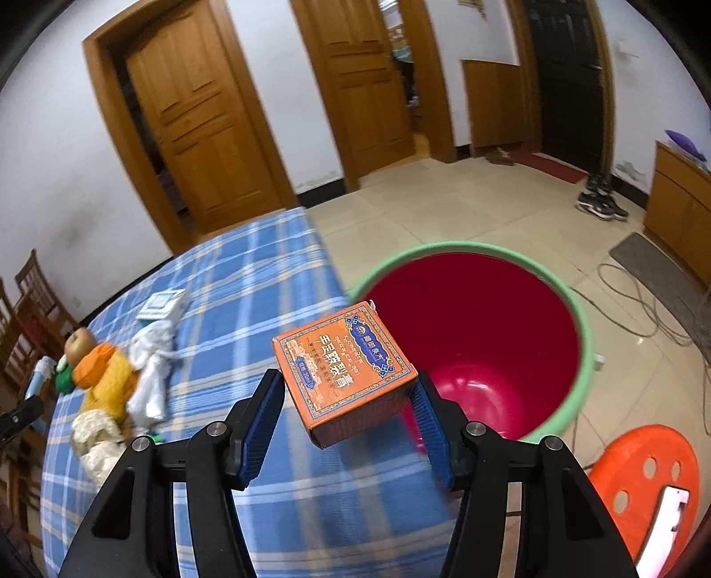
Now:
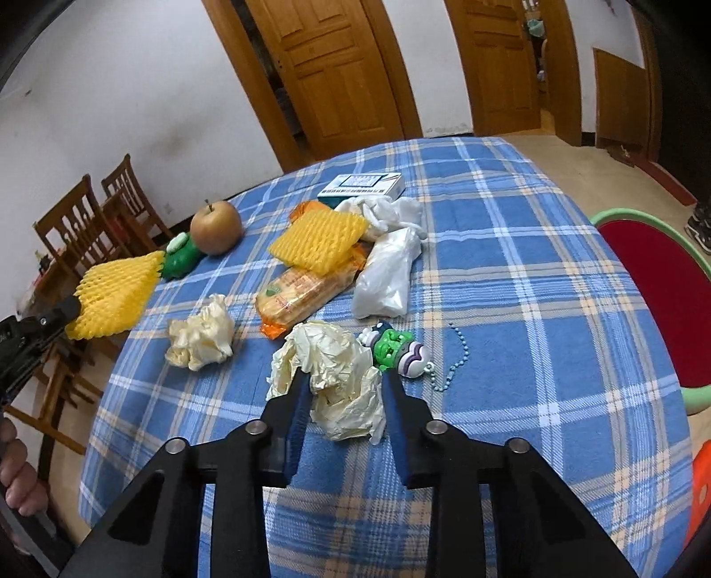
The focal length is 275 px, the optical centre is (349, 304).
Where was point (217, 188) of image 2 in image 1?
[115, 276]
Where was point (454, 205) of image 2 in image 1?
[218, 311]
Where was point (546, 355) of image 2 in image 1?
hidden
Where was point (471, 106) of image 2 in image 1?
[339, 152]
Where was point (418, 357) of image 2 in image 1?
hidden
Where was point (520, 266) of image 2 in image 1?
[242, 367]
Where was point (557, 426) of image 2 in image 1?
[246, 505]
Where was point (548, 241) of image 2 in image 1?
[278, 332]
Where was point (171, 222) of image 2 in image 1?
[80, 315]
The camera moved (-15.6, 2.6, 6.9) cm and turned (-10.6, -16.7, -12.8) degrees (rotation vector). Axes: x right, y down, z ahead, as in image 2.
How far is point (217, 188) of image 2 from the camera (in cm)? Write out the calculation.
Match in image 1: (115, 276)
Lens distortion: too large to triangulate
Depth by eye ≈ 181.7 cm
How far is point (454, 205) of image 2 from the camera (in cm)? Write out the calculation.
Match in image 1: (218, 311)
Lens distortion: too large to triangulate
Depth by eye ≈ 24.2 cm
